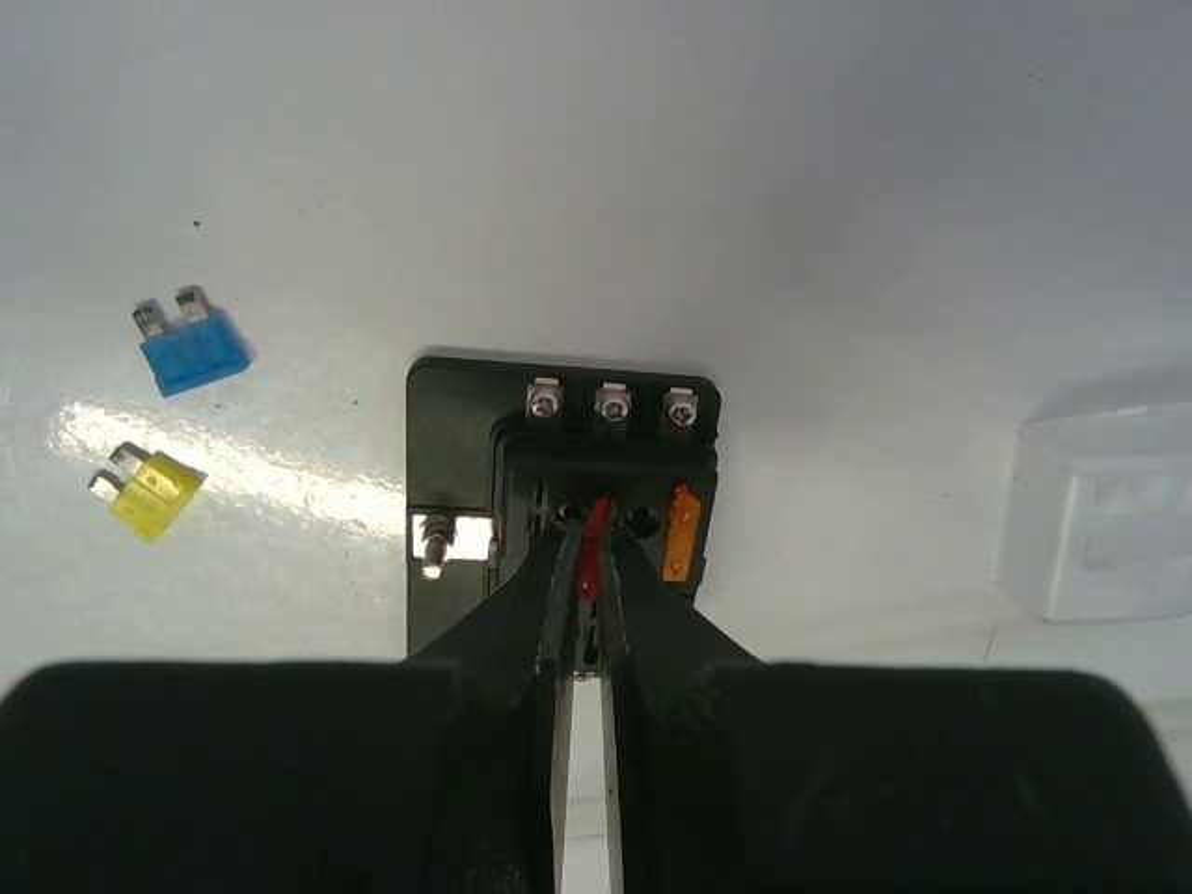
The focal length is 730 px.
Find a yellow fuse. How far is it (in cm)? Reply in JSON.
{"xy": [146, 501], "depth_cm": 16.7}
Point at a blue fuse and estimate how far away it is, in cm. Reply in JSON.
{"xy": [200, 352], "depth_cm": 15.3}
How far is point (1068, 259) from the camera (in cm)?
16.3
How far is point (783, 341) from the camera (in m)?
0.166
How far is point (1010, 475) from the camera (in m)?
0.185
